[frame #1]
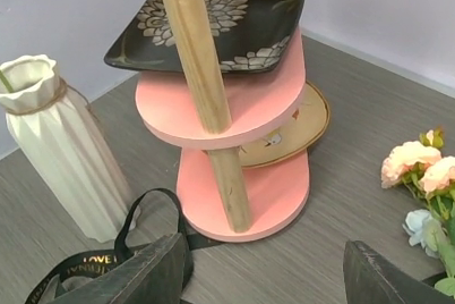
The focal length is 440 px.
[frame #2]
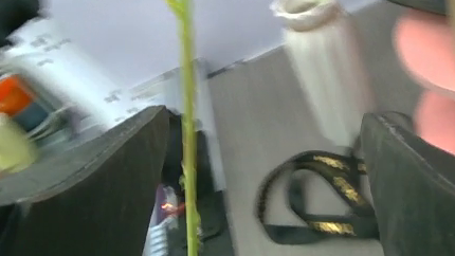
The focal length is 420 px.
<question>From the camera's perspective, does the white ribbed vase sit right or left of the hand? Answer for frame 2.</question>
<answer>right</answer>
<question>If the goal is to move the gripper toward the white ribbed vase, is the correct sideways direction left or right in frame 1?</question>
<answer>left</answer>
